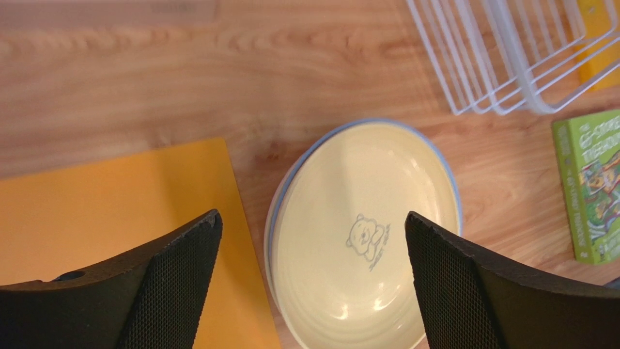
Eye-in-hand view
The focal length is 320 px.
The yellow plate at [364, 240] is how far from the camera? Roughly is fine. Maybe 0.30 m.
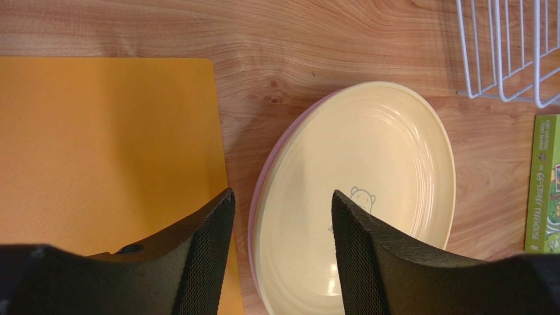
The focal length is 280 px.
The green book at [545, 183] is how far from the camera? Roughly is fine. Maybe 0.38 m.
